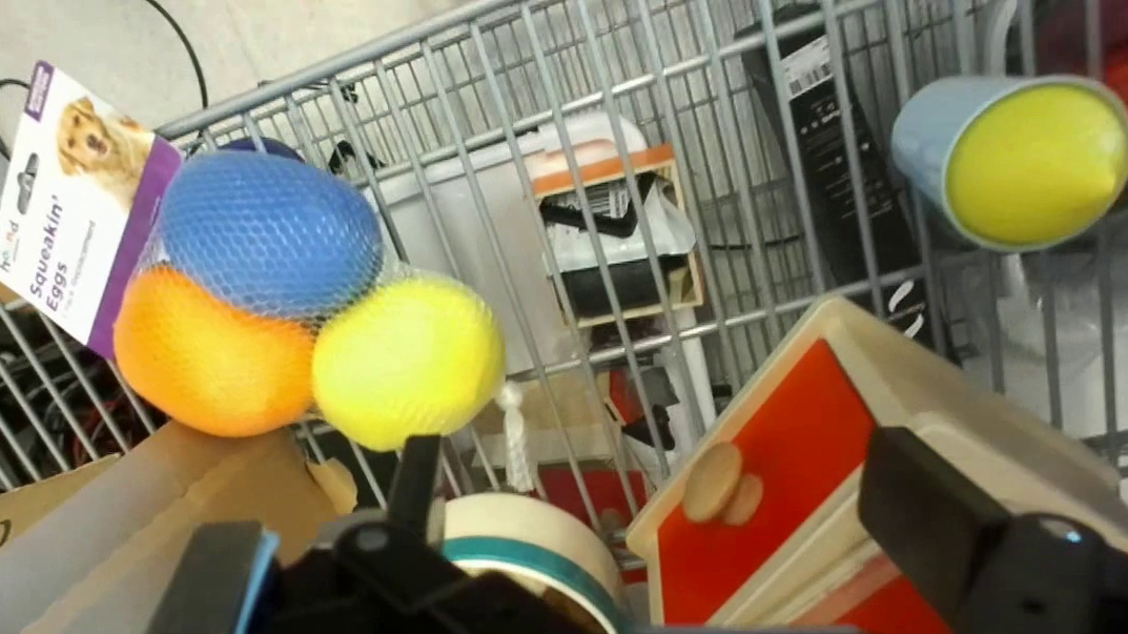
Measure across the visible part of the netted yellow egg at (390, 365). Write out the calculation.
Real size: about 7.9 cm
Opposite edges: (313, 387), (502, 334)
Size in pixels = sqrt((502 - 313)^2 + (387 - 334)^2) = 196 px
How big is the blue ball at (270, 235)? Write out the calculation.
Real size: about 8.3 cm
Opposite edges: (161, 199), (379, 272)
Size in pixels = sqrt((379 - 161)^2 + (272 - 199)^2) = 230 px
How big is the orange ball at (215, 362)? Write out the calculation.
Real size: about 8.3 cm
Opposite edges: (116, 319), (310, 403)
Size in pixels = sqrt((310 - 116)^2 + (403 - 319)^2) = 211 px
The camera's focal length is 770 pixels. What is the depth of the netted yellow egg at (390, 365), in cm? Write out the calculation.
Depth = focal length * real size / size in pixels = 770 * 7.9 / 196 = 31.0 cm
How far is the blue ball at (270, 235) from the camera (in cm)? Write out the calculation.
Depth = focal length * real size / size in pixels = 770 * 8.3 / 230 = 27.8 cm
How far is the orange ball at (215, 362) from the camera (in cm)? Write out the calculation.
Depth = focal length * real size / size in pixels = 770 * 8.3 / 211 = 30.3 cm
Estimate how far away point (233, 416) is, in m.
0.310
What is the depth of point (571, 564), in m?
0.327
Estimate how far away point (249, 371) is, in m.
0.300
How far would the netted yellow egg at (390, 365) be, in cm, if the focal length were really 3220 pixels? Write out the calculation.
Depth = focal length * real size / size in pixels = 3220 * 7.9 / 196 = 129.8 cm
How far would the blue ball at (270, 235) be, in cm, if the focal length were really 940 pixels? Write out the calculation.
Depth = focal length * real size / size in pixels = 940 * 8.3 / 230 = 33.9 cm
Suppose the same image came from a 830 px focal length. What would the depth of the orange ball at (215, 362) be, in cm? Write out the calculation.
Depth = focal length * real size / size in pixels = 830 * 8.3 / 211 = 32.6 cm
